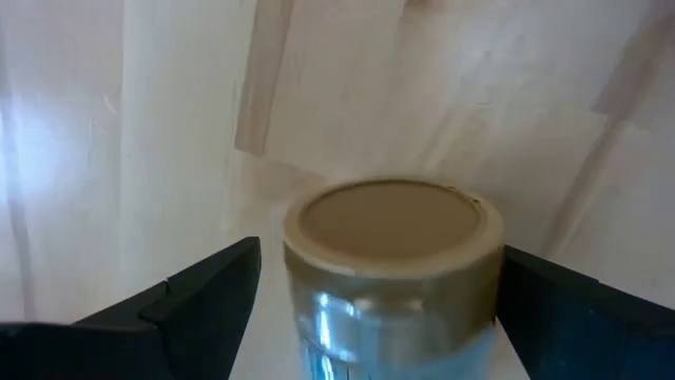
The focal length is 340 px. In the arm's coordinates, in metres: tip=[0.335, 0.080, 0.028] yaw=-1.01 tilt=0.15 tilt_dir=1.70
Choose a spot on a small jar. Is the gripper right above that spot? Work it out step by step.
Small jar: pixel (390, 248)
Going straight down, the gripper lands at: (372, 252)
Gap right in the picture ≈ 0.006 m
Gap up in the picture ≈ 0.013 m
Picture right, in the arm's axes = (cos(yaw), sin(yaw)) = (cos(-1.01), sin(-1.01)) = (0.532, -0.847)
Picture up, in the arm's axes = (-sin(yaw), cos(yaw)) = (0.847, 0.532)
Move = gap right * picture right + gap up * picture up = 0.006 * (0.532, -0.847) + 0.013 * (0.847, 0.532) = (0.014, 0.002) m
Target = tip + move = (0.335, 0.080) + (0.014, 0.002) = (0.349, 0.082) m
Length of the move = sqrt(0.014^2 + 0.002^2) = 0.014 m
Lined up (within 0.02 m)? 0.014 < 0.02, so yes
